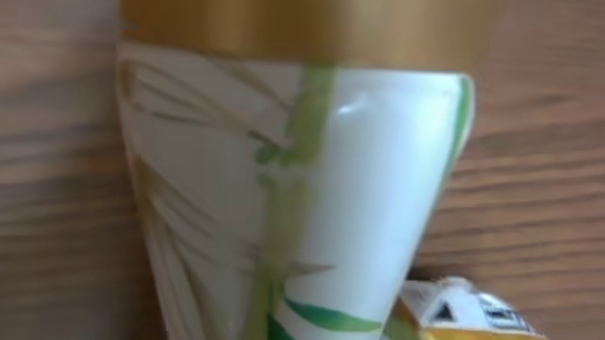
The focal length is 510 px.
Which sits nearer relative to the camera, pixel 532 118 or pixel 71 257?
pixel 71 257

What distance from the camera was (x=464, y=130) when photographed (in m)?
0.227

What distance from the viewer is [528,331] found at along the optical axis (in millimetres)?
192

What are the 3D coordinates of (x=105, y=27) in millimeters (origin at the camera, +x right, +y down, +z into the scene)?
(-73, -53, 187)

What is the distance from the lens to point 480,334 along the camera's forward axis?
18.2cm

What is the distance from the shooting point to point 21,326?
186 millimetres

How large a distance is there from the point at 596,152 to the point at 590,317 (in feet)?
0.261

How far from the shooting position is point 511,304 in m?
0.245

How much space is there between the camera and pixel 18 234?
0.183 m

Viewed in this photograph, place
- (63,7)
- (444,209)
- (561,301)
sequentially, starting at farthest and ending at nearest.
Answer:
1. (561,301)
2. (444,209)
3. (63,7)

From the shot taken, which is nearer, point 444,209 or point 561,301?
point 444,209

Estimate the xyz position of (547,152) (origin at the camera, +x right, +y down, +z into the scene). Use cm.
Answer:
(10.8, -0.7, 24.2)

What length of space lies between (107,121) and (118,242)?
0.155ft

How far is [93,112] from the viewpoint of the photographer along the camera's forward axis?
0.188m

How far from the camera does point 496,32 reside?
0.230 metres

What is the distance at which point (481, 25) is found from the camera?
22.7 centimetres

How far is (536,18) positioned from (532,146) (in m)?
0.054

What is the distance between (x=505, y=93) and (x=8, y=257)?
8.52 inches

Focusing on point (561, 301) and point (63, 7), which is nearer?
point (63, 7)

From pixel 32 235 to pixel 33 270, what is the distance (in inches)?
0.54

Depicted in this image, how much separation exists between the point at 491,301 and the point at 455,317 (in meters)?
0.022

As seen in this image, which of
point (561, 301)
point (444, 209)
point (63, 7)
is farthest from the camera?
point (561, 301)

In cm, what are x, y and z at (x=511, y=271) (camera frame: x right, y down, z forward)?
(9.5, 4.7, 24.3)
